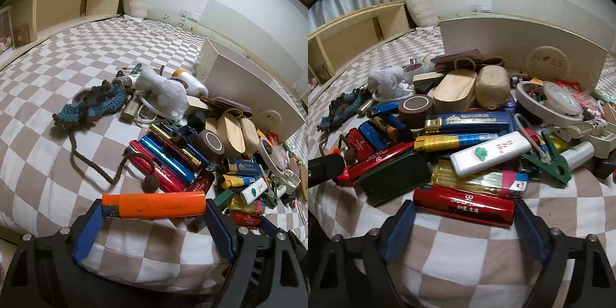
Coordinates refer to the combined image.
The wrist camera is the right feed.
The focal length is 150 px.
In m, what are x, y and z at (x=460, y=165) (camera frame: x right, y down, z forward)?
(-0.001, 0.009, 0.114)

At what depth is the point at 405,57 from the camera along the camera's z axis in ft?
1.263

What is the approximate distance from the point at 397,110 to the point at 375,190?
0.104 meters

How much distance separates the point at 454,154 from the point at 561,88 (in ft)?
0.526

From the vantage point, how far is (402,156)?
11.4cm

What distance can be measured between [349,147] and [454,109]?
0.452 ft

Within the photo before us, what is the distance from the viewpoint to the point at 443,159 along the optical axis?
5.21 inches

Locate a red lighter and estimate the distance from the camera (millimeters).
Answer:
[464,204], 102 millimeters

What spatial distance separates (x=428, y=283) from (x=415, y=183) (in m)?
0.084

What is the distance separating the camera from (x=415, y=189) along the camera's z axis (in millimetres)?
122

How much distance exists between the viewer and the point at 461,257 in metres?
0.085

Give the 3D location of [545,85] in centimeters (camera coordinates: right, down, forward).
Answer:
(9.3, -7.8, 13.2)

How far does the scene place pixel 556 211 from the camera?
0.096 meters

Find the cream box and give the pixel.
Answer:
(523,40)

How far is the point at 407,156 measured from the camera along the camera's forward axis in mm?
113

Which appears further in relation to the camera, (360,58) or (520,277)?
(360,58)

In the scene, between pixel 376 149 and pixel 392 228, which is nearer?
pixel 392 228

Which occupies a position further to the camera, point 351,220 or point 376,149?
point 376,149

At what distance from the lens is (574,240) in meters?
0.056
